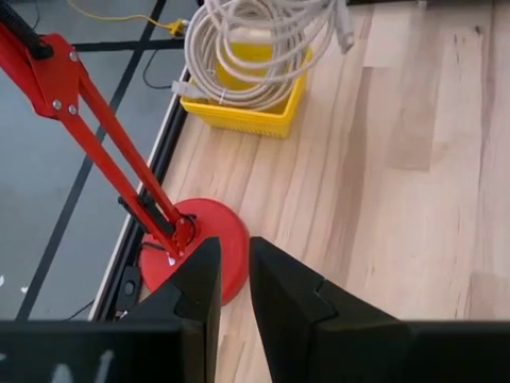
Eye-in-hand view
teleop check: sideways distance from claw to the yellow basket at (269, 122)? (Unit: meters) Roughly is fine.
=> Right: 0.07 meters.
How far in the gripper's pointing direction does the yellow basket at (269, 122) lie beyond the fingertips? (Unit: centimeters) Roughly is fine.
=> Approximately 34 centimeters.
